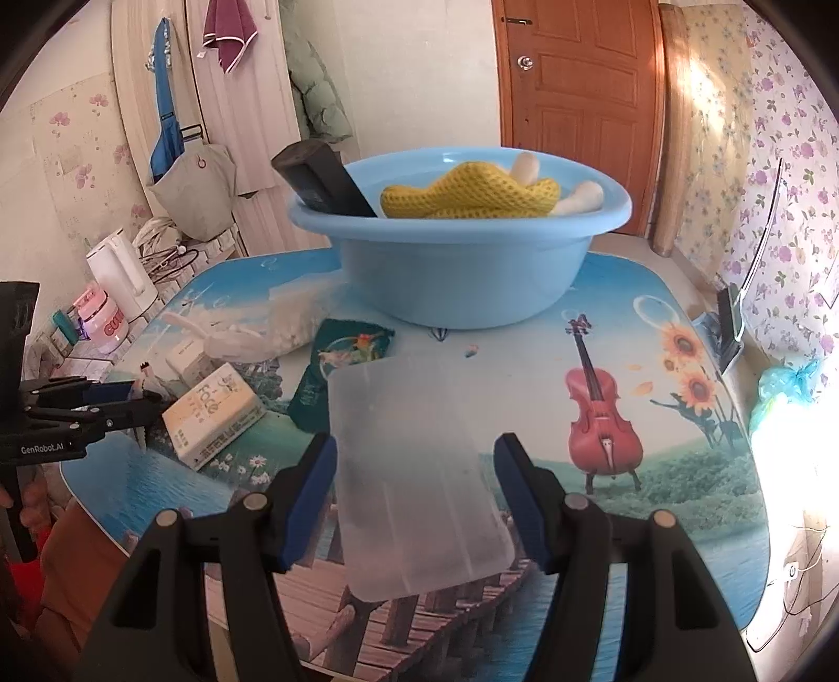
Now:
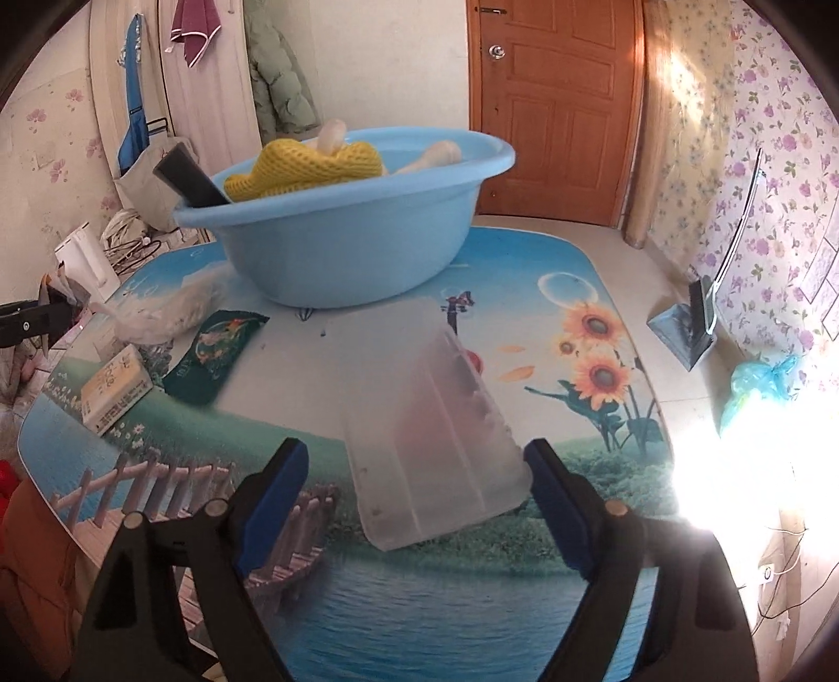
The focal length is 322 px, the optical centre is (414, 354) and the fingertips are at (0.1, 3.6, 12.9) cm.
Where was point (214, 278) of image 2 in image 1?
[319, 291]
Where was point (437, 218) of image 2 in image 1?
[571, 253]
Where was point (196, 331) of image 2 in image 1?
[310, 348]
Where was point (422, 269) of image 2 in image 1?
[553, 296]
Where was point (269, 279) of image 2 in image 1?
[401, 298]
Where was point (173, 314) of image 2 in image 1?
[283, 330]
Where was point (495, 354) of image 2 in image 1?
[624, 372]
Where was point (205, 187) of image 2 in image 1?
[347, 193]
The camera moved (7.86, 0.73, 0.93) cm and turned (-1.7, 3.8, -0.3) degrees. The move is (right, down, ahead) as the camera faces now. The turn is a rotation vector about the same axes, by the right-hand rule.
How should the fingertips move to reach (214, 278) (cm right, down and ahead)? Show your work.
In image 1: (319, 291)
Lens distortion: too large to triangulate
Depth ≈ 23.8 cm
Right of the camera ≈ -17.6 cm
Down from the camera ≈ -6.7 cm
Offset = (right, down, depth) - fingertips = (-17.6, -6.7, 23.8) - (0.1, 3.6, 12.9) = (-17.7, -10.3, 10.9) cm
Between the fingers? no
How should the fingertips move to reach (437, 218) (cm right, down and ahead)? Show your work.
In image 1: (571, 253)
Lens distortion: too large to triangulate
Depth ≈ 17.0 cm
Right of the camera ≈ 1.3 cm
Down from the camera ≈ -7.6 cm
Offset = (right, down, depth) - fingertips = (1.3, -7.6, 17.0) - (0.1, 3.6, 12.9) = (1.2, -11.2, 4.1) cm
Between the fingers? no
